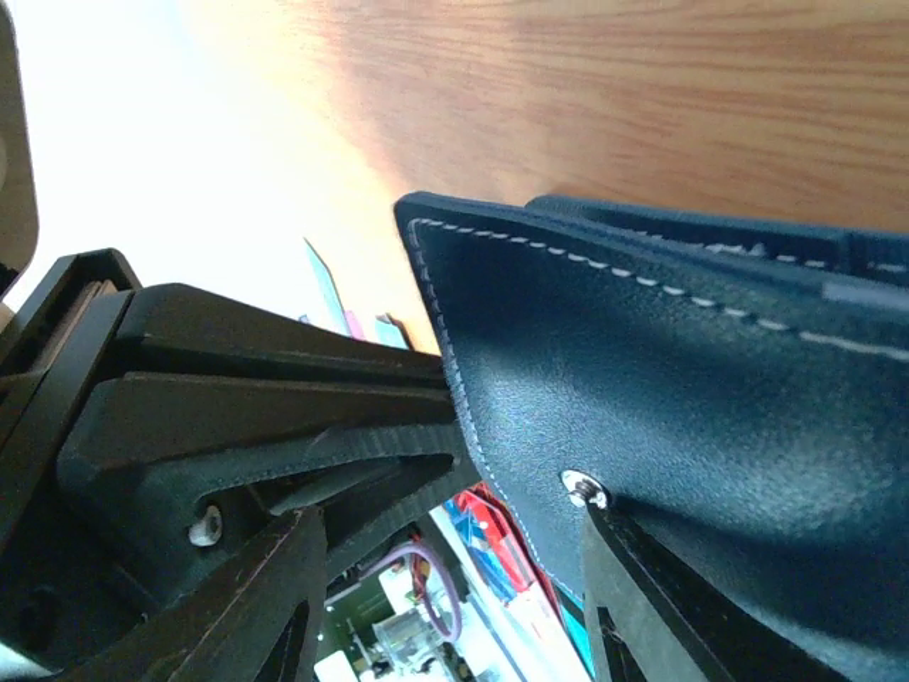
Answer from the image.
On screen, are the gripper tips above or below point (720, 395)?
below
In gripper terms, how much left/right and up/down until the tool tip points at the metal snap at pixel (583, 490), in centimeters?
2.2 right, 0.8 up
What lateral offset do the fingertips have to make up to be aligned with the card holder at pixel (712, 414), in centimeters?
3.0 right
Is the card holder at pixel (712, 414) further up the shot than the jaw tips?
yes
